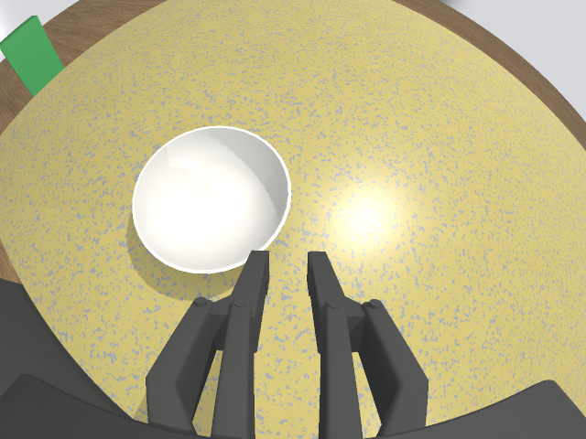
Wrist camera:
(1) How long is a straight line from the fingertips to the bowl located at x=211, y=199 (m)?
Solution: Around 0.170 meters.
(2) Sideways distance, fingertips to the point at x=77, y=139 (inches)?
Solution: Left 13.1 inches.
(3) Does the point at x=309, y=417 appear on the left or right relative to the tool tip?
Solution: Right.
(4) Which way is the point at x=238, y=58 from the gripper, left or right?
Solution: Left.
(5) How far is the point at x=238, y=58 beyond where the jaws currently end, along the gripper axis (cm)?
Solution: Around 31.5 centimeters.
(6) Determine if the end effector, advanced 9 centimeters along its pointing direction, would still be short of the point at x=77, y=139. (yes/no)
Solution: Yes.
